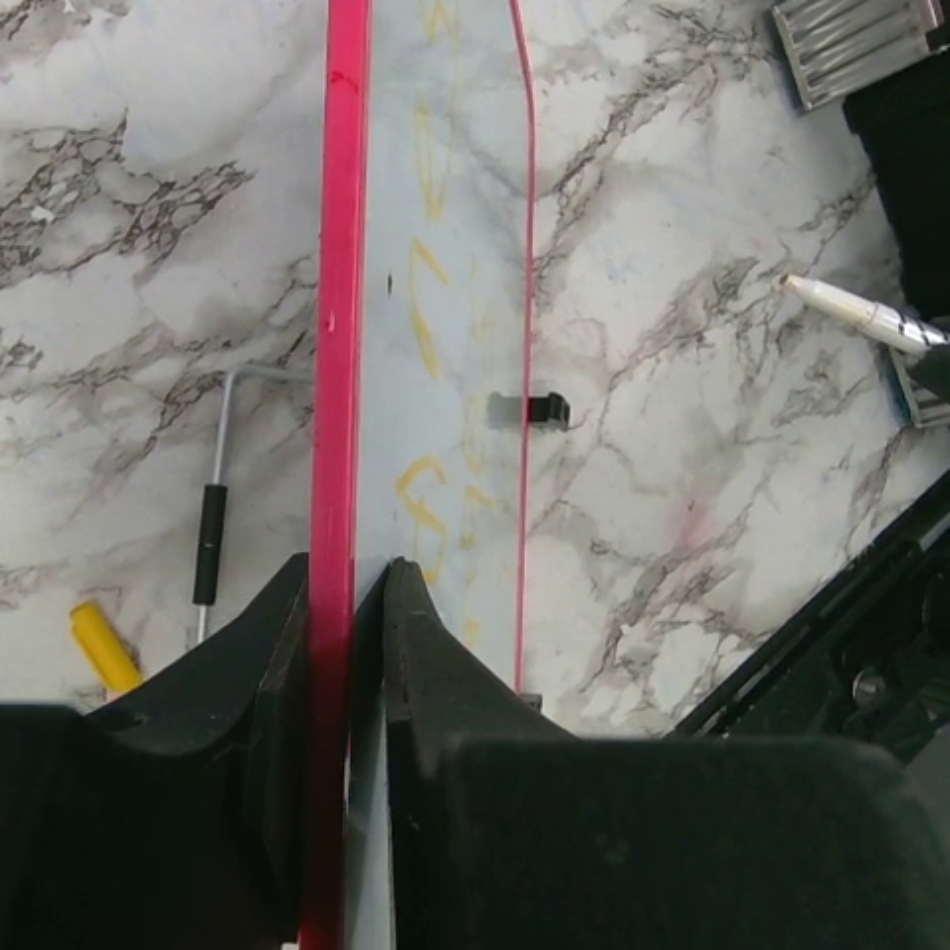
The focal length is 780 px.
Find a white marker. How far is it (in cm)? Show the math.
Location: (879, 321)
Endpoints: (783, 280), (934, 345)
Apparent size = sqrt((934 - 783)^2 + (345 - 280)^2) = 164 px
Real size ≈ 5.1 cm
Distance from the camera = focal length * real size / apparent size = 780 * 5.1 / 164 = 24.3 cm
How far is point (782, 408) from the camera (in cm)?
47.8
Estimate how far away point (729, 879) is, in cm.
3.3
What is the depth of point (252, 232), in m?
0.348
